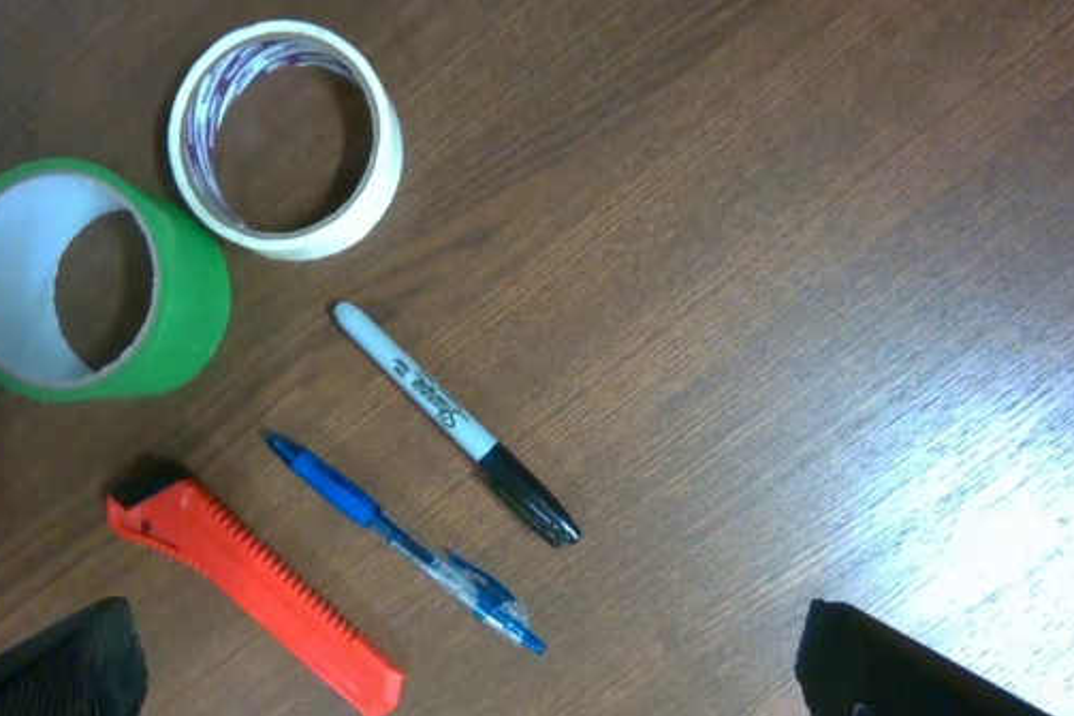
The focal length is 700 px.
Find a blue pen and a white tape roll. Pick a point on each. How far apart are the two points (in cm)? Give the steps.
Blue pen: at (466, 582), depth ≈ 28.7 cm
White tape roll: at (265, 48), depth ≈ 27.8 cm
Difference across the image ≈ 23.2 cm
Depth difference = 28.7 - 27.8 = 0.9 cm
Total distance = √(difference across the image² + depth difference²) = √(23.2² + 0.9²) = 23.2 cm
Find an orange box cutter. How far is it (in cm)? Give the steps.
Position in the image: (167, 514)
Edges: (123, 483), (400, 687)
Span in the image = √((400 - 123)² + (687 - 483)²) = 344 px
Actual span ≈ 14.7 cm
Distance from the camera = focal length × actual span / span in the image = 700 × 14.7 / 344 = 29.9 cm
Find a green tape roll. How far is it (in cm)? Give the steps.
Position in the image: (35, 208)
Edges: (32, 395), (135, 189)
Span in the image = √((135 - 32)² + (395 - 189)²) = 230 px
Actual span ≈ 8.5 cm
Distance from the camera = focal length × actual span / span in the image = 700 × 8.5 / 230 = 25.9 cm
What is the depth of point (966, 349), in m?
0.270
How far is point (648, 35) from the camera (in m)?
0.280
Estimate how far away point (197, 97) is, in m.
0.276
